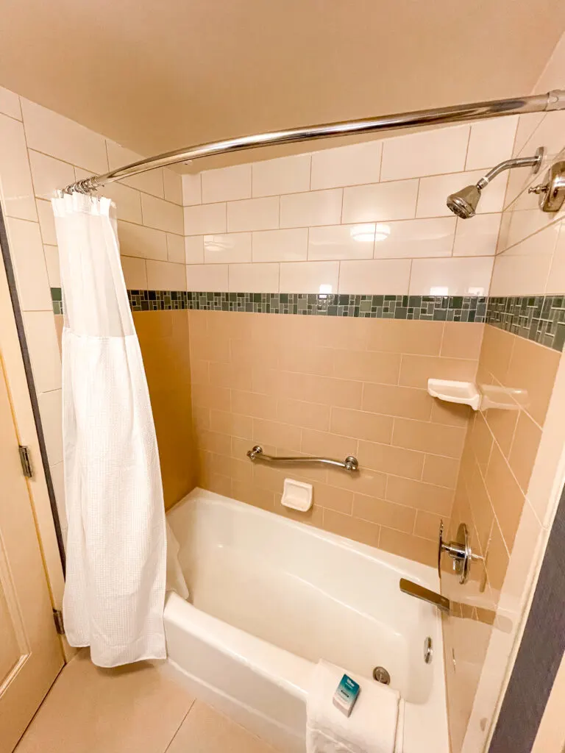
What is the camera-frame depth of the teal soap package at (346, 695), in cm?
86.1
